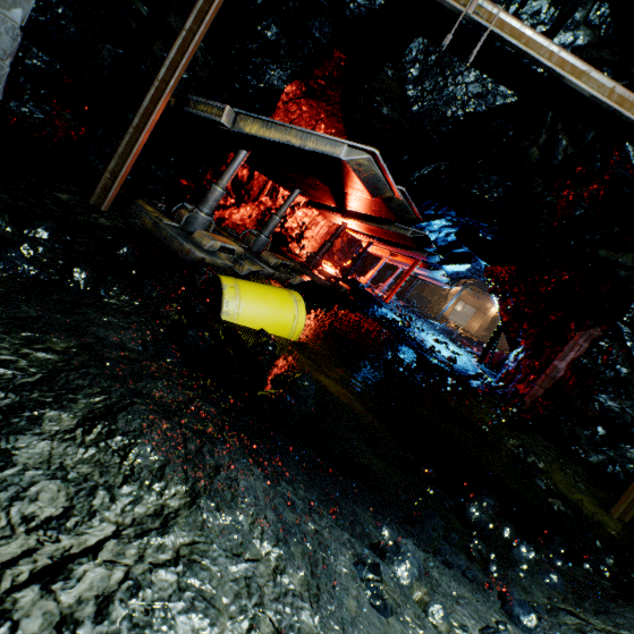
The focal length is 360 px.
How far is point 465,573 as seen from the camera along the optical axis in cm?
235

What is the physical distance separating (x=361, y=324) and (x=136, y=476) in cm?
728

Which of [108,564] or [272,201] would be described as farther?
[272,201]

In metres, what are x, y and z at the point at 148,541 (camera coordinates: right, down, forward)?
(-0.56, 0.73, 1.19)

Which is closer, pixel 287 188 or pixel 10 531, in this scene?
pixel 10 531

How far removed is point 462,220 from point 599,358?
15.8ft

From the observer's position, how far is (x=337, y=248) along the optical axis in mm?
16491

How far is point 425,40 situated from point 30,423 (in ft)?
27.2

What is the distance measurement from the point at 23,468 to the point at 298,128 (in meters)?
3.90

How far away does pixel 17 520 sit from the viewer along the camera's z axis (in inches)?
42.6

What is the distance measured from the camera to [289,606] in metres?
1.27

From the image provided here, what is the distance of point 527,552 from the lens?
3035 millimetres

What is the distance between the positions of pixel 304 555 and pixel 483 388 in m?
8.34

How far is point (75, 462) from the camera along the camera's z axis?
4.40ft

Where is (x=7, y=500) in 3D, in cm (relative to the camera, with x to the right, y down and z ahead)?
(-97, 57, 112)

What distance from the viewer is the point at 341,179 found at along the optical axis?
489 centimetres

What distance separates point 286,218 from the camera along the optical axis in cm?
1142

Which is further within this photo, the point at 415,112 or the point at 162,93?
the point at 415,112

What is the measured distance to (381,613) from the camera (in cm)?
150

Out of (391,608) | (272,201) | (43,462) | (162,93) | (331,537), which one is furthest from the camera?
(272,201)

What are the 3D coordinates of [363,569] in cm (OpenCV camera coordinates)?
(19, 107, 160)

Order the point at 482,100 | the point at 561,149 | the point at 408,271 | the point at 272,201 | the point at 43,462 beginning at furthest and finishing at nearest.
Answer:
the point at 408,271, the point at 272,201, the point at 482,100, the point at 561,149, the point at 43,462

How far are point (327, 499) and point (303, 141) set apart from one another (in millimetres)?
3583
